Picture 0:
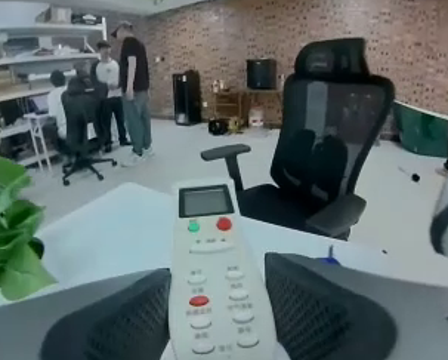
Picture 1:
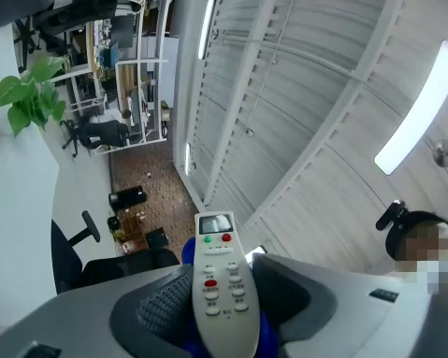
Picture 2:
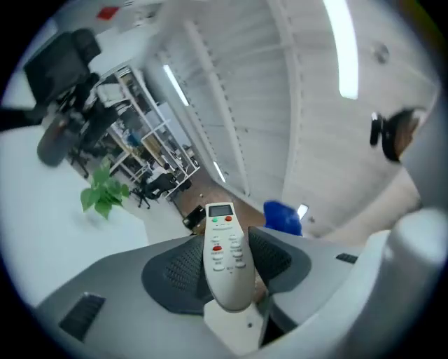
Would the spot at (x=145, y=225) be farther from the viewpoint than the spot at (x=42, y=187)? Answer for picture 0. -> No
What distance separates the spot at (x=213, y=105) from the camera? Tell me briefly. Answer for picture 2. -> Roughly 2.37m.
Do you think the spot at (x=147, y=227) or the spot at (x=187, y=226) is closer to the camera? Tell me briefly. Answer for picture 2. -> That's the spot at (x=147, y=227).
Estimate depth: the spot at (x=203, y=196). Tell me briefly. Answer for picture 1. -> Estimated at 4.76m.
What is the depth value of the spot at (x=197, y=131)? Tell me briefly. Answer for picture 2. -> 3.64m.
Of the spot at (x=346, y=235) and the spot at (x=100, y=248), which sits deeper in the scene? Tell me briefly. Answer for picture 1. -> Farther: the spot at (x=100, y=248)
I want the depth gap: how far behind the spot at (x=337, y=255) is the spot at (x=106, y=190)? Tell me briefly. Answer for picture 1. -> It's 1.76m deeper.
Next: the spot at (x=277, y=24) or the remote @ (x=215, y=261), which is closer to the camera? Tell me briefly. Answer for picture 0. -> The remote @ (x=215, y=261), it seems.
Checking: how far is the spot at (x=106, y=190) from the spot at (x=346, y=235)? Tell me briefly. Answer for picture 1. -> ~5.32m
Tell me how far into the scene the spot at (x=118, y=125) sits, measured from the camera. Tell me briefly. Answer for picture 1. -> It's roughly 1.75m from the lens.
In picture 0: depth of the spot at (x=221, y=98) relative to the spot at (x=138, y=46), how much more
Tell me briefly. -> Depth difference is 1.96m.
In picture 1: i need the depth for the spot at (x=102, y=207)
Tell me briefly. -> It's roughly 2.60m from the lens.
